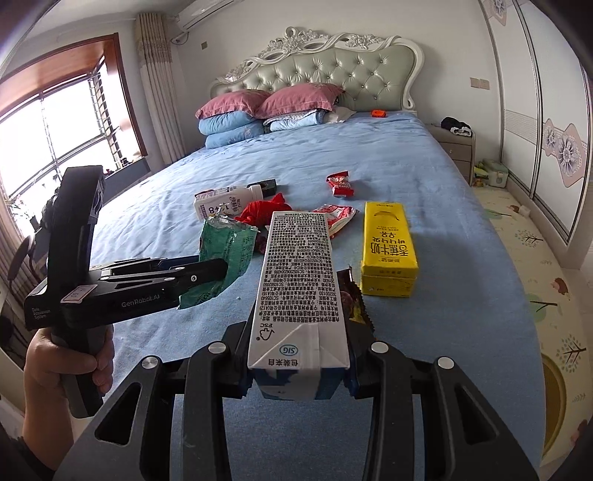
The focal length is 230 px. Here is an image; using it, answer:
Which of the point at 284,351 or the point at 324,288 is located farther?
the point at 324,288

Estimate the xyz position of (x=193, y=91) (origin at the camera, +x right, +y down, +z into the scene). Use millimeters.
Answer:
(-1184, -1842, 2003)

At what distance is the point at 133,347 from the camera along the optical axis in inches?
7.67

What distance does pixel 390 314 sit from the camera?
0.181 meters

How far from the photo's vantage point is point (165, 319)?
0.230 metres

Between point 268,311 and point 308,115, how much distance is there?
5.329 feet

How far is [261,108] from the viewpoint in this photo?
1490 mm

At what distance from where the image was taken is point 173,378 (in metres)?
0.061

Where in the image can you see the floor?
[530, 266]

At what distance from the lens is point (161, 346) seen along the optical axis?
0.194 m

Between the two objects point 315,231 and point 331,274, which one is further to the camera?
point 315,231

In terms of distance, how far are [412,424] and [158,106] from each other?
2.635 metres

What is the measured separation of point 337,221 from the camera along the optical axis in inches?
11.53

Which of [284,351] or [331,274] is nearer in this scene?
[284,351]

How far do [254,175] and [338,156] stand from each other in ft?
0.823

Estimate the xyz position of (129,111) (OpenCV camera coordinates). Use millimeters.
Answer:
(-1661, -1381, 1517)

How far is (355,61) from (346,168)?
160.0 centimetres

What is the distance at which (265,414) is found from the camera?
12.7 centimetres
